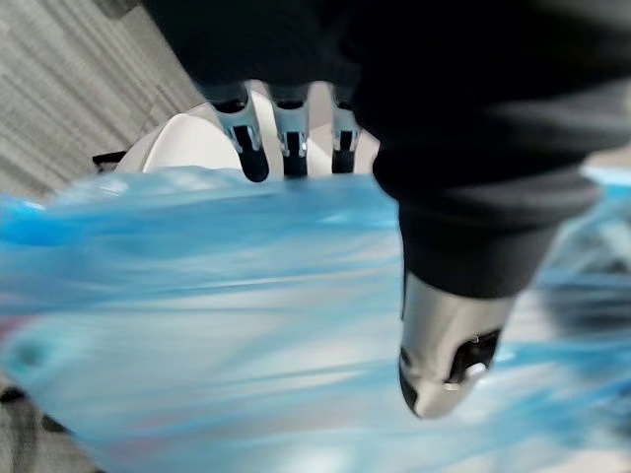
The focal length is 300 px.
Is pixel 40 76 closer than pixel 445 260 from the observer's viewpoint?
No

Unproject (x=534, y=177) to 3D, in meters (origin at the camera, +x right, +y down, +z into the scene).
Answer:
(0.035, -0.011, 0.051)

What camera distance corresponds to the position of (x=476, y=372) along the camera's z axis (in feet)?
0.27

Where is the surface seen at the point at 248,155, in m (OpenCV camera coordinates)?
(-0.037, -0.043, 0.145)

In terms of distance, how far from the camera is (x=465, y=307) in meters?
0.07

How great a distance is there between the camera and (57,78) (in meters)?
0.81

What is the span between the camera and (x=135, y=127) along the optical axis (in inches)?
41.68

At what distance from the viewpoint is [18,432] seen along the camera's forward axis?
0.53 m

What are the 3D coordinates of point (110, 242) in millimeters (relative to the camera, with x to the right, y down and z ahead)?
(-91, 0, 127)

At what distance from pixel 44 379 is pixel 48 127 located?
3.060ft

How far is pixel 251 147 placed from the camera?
140mm

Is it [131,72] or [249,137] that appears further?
[131,72]

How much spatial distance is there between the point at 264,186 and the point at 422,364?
92 millimetres

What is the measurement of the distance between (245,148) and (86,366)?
0.388 feet

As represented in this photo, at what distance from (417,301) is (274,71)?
0.209ft

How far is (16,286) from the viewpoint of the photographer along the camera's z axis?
121 mm

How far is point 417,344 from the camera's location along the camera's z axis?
0.266 ft

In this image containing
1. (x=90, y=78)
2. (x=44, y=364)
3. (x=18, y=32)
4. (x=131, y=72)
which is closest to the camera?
(x=44, y=364)

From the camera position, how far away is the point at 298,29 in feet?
0.18

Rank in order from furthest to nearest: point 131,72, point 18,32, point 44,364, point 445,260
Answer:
point 131,72
point 18,32
point 44,364
point 445,260

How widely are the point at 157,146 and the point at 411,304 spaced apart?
715mm

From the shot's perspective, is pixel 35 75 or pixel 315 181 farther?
pixel 35 75

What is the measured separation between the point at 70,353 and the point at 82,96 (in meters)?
1.08
